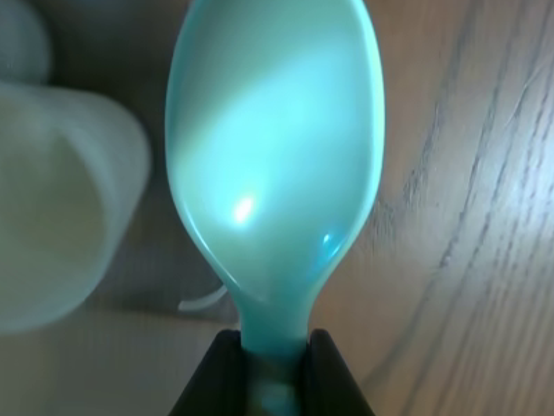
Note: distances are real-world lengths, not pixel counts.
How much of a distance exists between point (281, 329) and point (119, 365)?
19.0 cm

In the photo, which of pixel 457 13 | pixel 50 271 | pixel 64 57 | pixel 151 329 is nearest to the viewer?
pixel 50 271

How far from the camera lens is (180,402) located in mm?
67

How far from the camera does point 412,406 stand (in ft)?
0.759

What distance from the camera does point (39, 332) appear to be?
0.245 metres

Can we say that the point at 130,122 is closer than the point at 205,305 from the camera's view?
Yes

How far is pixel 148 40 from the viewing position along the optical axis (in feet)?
0.650

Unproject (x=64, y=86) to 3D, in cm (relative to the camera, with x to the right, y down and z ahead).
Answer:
(-10.0, -5.7, 20.7)

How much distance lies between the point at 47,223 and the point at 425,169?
0.500 feet

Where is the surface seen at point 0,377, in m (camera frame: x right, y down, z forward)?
(-0.160, 0.098, 0.256)

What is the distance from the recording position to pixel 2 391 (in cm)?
25.8

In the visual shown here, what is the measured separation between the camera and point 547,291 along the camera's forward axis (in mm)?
208

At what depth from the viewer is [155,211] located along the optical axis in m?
0.219

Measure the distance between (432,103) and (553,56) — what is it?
50mm

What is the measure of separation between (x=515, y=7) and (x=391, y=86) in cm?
5.7

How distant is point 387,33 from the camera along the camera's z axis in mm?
187

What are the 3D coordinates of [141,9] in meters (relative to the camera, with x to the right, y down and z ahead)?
(-0.060, -0.088, 0.195)

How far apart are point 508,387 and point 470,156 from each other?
11.7 centimetres

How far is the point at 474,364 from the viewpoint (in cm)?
22.2

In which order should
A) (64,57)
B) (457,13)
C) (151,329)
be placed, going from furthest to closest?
(151,329) → (64,57) → (457,13)

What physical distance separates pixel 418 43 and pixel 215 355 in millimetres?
158

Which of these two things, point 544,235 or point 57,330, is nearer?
point 544,235

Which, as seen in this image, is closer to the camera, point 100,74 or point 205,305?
point 100,74
